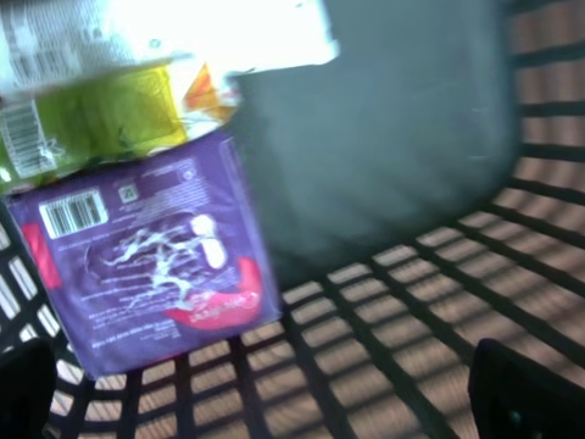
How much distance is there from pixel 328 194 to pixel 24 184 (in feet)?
0.657

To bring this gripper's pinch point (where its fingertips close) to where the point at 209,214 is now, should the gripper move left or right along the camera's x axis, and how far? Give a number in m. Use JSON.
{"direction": "left", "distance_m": 0.040}

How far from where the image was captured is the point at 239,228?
239 millimetres

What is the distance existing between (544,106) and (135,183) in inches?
10.97

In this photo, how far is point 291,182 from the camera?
29.5cm

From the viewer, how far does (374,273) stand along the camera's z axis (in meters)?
0.292

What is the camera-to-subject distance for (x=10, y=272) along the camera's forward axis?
21.8 cm

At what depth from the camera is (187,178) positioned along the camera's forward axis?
0.727 feet

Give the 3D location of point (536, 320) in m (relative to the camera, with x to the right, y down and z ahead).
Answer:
(0.127, 0.053, 0.218)

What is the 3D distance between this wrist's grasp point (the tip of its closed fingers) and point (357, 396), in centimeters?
13.6

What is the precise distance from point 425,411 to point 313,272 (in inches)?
5.55

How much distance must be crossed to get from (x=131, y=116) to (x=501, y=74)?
0.271 meters

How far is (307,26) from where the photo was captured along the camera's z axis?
23.1 centimetres

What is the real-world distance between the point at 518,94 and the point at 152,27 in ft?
0.852

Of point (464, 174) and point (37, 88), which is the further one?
point (464, 174)

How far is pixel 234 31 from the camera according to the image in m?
0.213

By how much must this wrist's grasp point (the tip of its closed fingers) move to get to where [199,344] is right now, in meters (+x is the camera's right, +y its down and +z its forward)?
(-0.053, 0.049, 0.164)

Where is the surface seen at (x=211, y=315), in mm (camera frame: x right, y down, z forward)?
(-53, 62, 252)

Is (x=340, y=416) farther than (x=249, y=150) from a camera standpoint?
No

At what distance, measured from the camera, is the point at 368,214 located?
1.046 feet

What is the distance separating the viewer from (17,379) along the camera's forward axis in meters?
0.076

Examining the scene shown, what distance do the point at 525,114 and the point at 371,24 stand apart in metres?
0.132

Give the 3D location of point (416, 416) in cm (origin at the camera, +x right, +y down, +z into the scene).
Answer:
(5.8, 9.3, 19.1)

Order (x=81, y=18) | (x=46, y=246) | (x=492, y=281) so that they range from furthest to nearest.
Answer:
1. (x=492, y=281)
2. (x=46, y=246)
3. (x=81, y=18)

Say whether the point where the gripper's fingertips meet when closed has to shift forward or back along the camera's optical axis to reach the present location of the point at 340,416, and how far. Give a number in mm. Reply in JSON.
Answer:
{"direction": "forward", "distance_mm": 107}

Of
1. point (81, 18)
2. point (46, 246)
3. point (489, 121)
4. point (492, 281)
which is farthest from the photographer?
point (489, 121)

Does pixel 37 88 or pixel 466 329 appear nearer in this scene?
pixel 37 88
